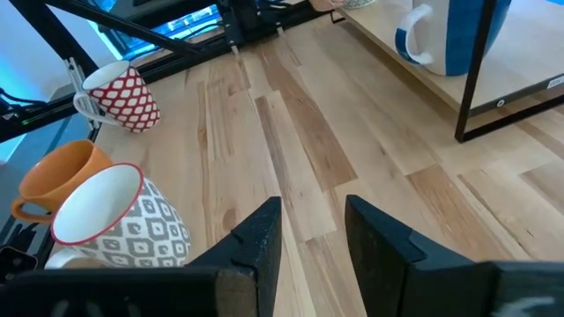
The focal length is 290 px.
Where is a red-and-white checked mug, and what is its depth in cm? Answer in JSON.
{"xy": [115, 86], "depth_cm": 43.6}
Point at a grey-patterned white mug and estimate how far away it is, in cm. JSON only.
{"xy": [118, 227], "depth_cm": 22.9}
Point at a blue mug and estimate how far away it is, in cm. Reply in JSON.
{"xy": [443, 20], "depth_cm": 26.6}
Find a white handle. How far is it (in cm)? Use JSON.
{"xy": [81, 95], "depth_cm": 47.0}
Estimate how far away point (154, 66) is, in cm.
66.4
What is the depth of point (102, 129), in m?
0.560
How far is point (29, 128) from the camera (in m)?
0.650
